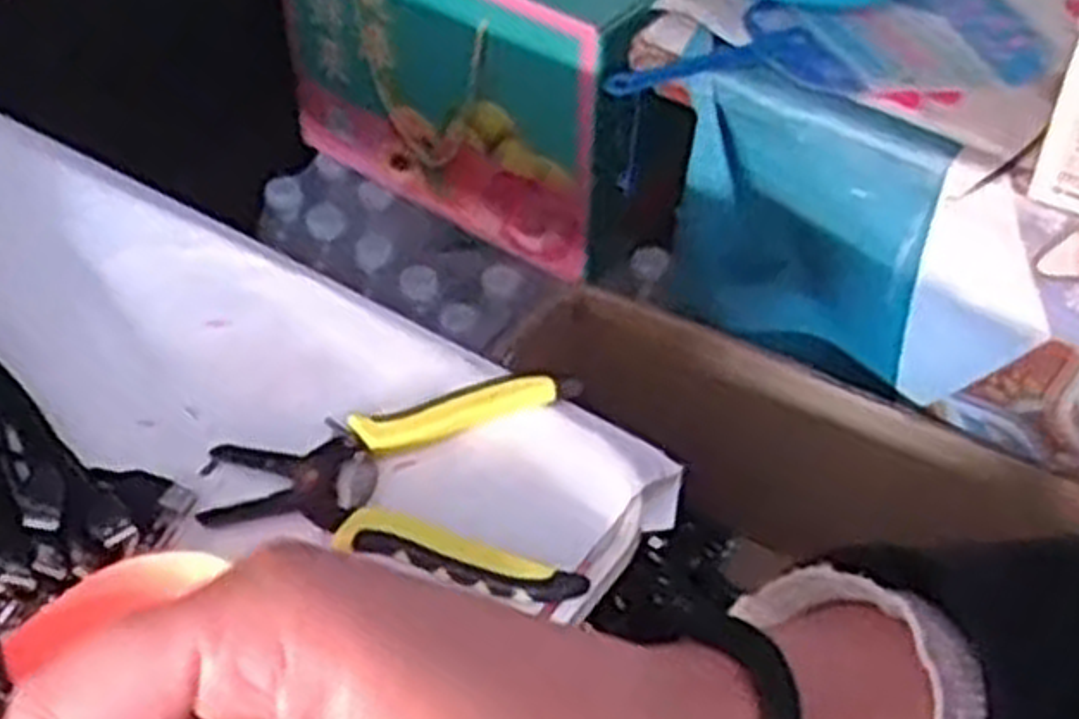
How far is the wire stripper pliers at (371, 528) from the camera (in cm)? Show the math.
Opposite edges: (210, 455), (558, 400)
Physical size across the view ≈ 15.0 cm
Size in the image = √((558 − 210)² + (455 − 400)²) = 352 px
Focal length ≈ 1280 px
Depth = focal length × physical size ÷ size in the image = 1280 × 15.0 ÷ 352 = 54.5 cm
